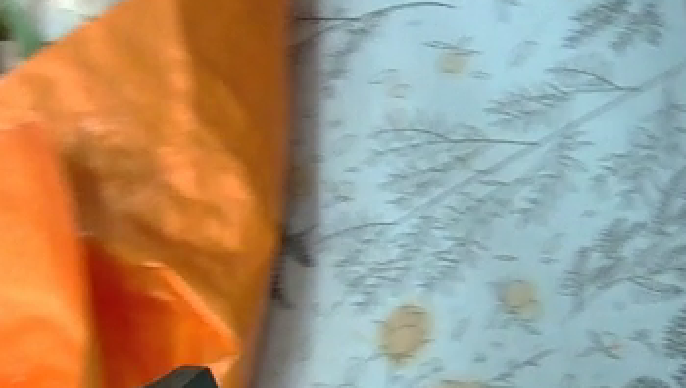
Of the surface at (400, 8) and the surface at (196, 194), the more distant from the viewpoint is the surface at (400, 8).
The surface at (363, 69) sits 35 cm from the camera.
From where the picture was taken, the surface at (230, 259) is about 30 cm away.
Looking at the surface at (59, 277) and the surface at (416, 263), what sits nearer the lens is the surface at (59, 277).
